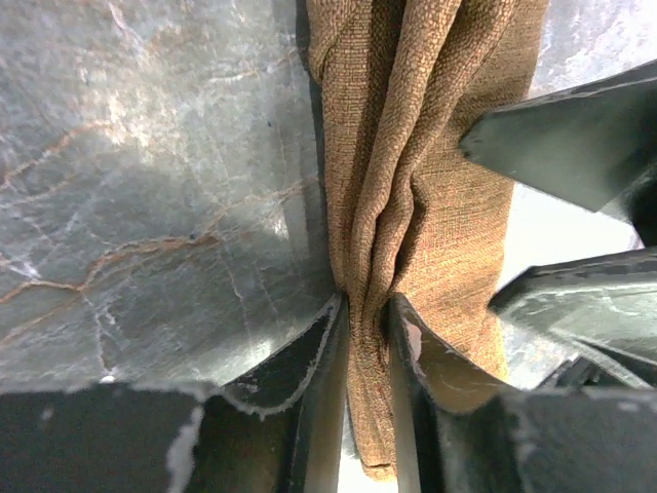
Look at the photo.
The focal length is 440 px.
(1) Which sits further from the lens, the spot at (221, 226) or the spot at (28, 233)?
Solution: The spot at (221, 226)
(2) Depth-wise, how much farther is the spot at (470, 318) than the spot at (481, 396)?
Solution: 0.111 meters
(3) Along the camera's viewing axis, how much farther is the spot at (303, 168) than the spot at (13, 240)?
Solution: 0.037 meters
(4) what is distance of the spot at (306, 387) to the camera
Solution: 0.076 meters
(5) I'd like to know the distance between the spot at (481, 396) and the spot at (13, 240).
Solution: 0.087 meters
